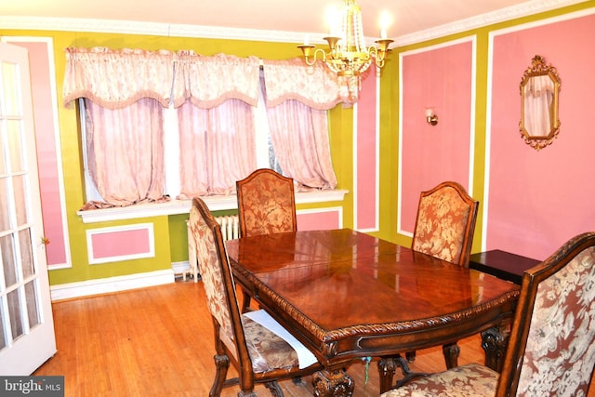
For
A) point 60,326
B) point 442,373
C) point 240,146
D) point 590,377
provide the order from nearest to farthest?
1. point 590,377
2. point 442,373
3. point 60,326
4. point 240,146

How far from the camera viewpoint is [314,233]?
3428 mm

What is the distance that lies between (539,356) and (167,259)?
12.7 feet

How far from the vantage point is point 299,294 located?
216cm

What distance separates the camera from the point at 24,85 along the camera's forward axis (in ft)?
10.0

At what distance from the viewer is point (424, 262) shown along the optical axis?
2.64 metres

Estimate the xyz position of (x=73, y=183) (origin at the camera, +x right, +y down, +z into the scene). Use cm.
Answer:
(-202, -13, 446)

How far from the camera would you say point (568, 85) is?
3.68 meters

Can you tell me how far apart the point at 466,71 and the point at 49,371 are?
4.18m

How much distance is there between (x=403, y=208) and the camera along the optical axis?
5660mm

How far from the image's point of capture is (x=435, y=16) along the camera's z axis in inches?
171

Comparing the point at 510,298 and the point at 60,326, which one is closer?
the point at 510,298

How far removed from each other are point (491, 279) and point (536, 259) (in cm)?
198

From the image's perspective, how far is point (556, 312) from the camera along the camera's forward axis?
145 cm

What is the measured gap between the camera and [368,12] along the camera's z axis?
4129 millimetres

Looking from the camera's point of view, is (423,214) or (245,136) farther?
(245,136)

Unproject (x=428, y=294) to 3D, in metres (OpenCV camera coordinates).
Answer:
(0.56, 0.41, 2.13)

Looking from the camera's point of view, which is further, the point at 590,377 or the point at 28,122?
the point at 28,122

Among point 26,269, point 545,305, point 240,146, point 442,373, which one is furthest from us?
point 240,146

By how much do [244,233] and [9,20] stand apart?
270 centimetres

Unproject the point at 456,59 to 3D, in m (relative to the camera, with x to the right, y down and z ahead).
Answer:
(1.52, -1.34, 4.74)

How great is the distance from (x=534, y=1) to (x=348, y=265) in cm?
274

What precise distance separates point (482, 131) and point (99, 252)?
12.1ft
